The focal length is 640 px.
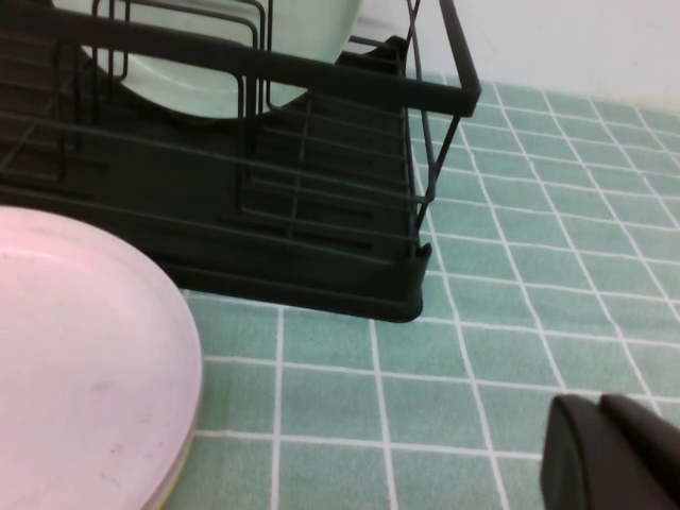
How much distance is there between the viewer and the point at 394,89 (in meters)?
0.276

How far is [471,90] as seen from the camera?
0.277 m

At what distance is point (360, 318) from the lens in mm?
373

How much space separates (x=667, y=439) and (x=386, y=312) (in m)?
0.280

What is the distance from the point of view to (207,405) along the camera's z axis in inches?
12.21

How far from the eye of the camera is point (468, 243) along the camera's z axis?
17.67 inches

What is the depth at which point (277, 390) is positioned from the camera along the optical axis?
1.064ft

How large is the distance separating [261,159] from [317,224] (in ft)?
0.279

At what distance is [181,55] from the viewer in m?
0.270

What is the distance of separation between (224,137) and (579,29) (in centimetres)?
40.2

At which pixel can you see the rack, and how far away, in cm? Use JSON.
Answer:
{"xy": [319, 159], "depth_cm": 46.5}

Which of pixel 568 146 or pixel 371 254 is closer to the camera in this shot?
pixel 371 254

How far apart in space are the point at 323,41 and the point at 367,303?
0.571 ft

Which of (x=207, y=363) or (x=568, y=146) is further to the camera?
(x=568, y=146)

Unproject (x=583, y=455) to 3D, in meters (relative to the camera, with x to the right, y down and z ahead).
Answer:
(0.035, 0.027, 0.091)

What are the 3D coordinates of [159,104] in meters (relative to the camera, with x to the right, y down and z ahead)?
(-0.112, -0.104, 0.423)

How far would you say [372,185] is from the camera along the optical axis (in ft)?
1.500

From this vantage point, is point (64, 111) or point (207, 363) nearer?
point (207, 363)
